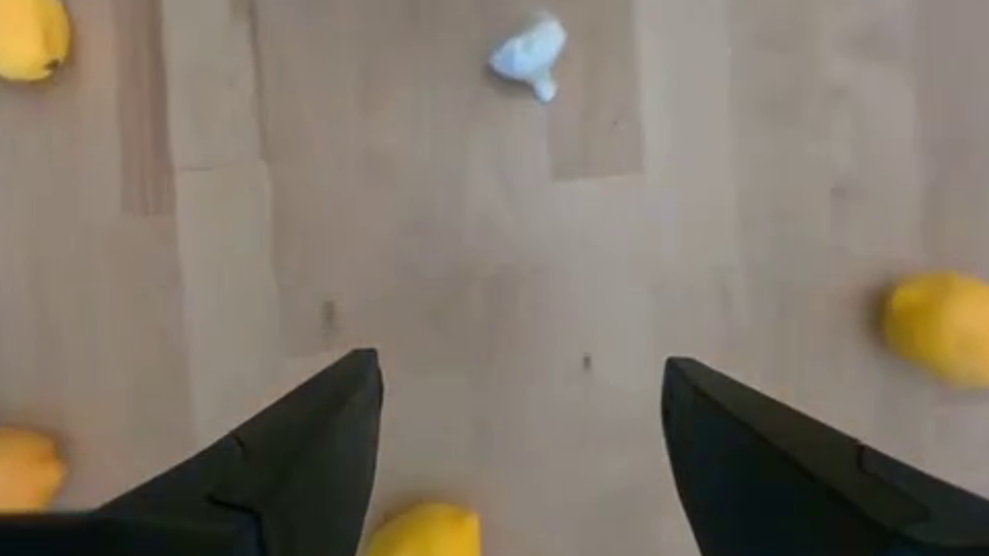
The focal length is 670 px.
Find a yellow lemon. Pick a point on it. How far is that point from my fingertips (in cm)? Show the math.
Where the fingertips would meet: pixel (533, 379), depth: about 10.9 cm
Yellow lemon: pixel (961, 324), depth: about 29.3 cm
Ahead = object depth - fingertip depth = 29.3 - 10.9 = 18.4 cm
Right of the fingertips: about 20.8 cm
Down from the fingertips: about 0.8 cm
Distance = sqrt(ahead^2 + right^2 + down^2) = sqrt(18.4^2 + 20.8^2 + 0.8^2) = 27.8 cm
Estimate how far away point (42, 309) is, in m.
0.330
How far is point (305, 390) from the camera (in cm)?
8.6
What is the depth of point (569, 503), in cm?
33.3
